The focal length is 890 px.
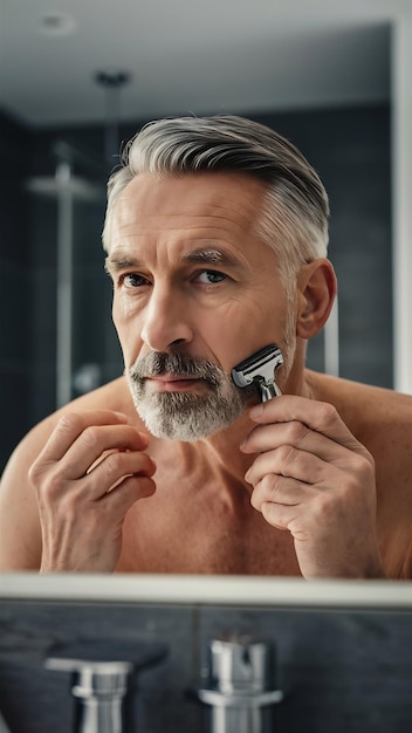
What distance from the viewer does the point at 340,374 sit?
0.67m

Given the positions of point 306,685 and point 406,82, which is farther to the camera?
point 406,82

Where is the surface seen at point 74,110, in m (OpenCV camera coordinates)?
(-0.10, -0.20, 0.71)

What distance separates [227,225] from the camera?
644mm

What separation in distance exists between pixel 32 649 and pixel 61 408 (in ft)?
0.65

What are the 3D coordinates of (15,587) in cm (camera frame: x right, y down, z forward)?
(-13, 15, 62)

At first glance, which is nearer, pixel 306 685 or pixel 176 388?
pixel 306 685

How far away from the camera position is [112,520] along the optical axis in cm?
69

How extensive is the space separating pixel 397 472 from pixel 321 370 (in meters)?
0.09

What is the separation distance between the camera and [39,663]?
590mm

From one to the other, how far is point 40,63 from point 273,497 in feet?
1.31

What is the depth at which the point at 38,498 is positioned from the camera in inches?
27.6

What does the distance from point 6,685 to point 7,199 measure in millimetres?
407

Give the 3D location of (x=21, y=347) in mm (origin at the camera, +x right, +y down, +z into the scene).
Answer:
(-153, -16, 742)

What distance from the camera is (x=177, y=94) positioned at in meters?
0.69

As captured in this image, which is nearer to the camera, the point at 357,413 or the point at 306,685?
the point at 306,685

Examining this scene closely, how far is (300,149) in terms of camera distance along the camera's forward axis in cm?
66

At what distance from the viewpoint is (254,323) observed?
2.14ft

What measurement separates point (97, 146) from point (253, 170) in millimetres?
139

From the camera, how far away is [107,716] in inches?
22.4

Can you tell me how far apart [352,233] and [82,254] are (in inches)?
8.3
